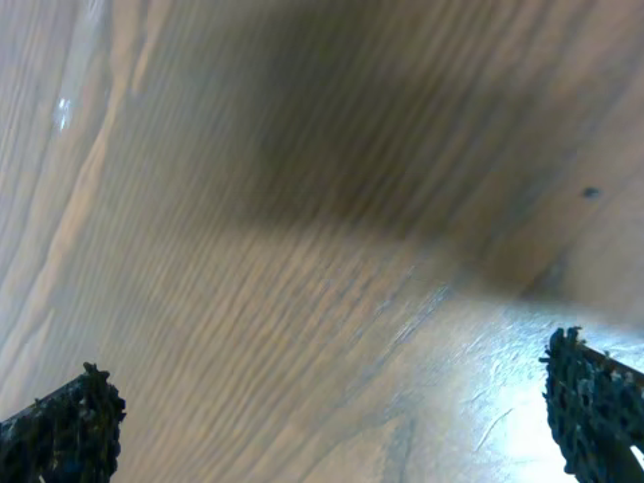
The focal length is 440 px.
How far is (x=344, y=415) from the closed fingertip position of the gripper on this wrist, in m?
0.082

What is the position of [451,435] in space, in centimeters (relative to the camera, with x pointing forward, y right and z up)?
(15.1, 4.5, -6.7)

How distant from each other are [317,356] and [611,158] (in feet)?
0.387

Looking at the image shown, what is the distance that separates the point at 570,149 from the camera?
0.408 ft

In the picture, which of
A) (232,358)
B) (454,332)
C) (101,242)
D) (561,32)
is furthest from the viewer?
(101,242)

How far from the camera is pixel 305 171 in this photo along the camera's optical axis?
16.5 cm

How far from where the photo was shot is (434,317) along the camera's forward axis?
14.8 cm

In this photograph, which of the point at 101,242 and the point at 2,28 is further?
the point at 2,28

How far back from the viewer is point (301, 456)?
0.593ft

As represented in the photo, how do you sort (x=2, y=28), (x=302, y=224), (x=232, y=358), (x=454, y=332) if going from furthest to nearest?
1. (x=2, y=28)
2. (x=232, y=358)
3. (x=302, y=224)
4. (x=454, y=332)

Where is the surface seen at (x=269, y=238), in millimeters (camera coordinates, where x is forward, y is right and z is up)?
(176, -21, 1)

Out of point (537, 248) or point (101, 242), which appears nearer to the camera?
point (537, 248)

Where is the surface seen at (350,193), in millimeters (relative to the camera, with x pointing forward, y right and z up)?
(157, 10, 17)

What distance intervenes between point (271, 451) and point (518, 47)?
0.586 feet

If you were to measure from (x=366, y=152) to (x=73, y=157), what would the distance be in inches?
6.56

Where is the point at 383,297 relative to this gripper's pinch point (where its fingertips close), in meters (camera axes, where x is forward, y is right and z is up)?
(0.061, 0.023, 0.015)

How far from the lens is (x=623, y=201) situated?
0.395 feet

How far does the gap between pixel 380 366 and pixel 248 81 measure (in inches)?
4.77

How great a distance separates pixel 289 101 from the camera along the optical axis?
164 millimetres

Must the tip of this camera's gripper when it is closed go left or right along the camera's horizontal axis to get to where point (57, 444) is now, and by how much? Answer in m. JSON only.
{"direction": "left", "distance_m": 0.043}

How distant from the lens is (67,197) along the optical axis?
23.3 cm

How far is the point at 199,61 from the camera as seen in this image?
0.598ft

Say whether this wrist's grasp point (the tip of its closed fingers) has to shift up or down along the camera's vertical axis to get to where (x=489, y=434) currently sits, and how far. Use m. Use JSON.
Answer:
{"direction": "down", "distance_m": 0.029}

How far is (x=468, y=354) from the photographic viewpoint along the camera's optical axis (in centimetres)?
14.5

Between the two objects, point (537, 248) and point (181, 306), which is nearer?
point (537, 248)

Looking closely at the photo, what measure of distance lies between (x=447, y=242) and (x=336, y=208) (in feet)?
0.137

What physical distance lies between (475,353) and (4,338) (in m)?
0.296
